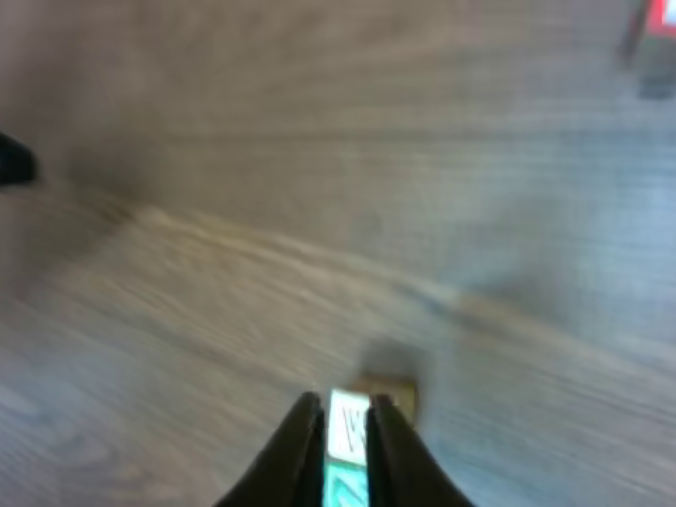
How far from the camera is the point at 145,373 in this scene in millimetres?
282

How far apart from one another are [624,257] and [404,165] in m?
0.101

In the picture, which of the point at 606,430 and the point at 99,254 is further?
the point at 99,254

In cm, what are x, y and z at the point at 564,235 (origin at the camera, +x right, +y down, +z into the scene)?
(9.5, -0.7, 19.0)

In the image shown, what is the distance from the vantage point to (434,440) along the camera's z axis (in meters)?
0.212

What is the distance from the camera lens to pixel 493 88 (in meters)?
0.203

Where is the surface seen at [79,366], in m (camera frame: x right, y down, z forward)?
(-0.173, 0.076, 0.306)

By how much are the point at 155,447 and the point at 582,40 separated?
312 millimetres

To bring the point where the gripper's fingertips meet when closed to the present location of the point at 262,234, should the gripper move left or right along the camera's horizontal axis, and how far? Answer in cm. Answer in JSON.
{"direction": "left", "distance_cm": 4.2}

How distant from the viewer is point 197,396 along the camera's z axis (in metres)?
0.266

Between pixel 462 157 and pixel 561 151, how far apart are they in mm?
41

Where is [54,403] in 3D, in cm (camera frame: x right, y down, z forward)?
(-19.6, 10.4, 31.5)

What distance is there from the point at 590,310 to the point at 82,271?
0.986 ft

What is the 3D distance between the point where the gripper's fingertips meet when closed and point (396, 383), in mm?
130

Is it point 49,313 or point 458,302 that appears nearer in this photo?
point 458,302

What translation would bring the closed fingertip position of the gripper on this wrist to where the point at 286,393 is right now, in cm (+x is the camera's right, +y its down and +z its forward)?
(-2.8, 4.0, 14.8)

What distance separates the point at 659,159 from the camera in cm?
17.7

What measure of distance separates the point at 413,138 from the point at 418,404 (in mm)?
126

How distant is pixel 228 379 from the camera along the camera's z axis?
258 millimetres

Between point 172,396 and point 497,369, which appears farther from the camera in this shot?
point 172,396

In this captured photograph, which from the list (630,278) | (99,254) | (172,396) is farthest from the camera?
(99,254)

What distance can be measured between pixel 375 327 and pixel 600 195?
11.4 cm

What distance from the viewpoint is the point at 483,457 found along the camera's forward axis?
0.665 feet

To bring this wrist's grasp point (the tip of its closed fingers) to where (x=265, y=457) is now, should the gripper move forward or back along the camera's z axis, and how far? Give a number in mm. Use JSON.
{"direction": "back", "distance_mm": 29}

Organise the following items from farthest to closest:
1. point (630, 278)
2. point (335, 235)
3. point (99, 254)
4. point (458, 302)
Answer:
point (99, 254)
point (335, 235)
point (458, 302)
point (630, 278)

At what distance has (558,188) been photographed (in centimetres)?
19.2

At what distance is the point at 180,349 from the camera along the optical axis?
0.892 ft
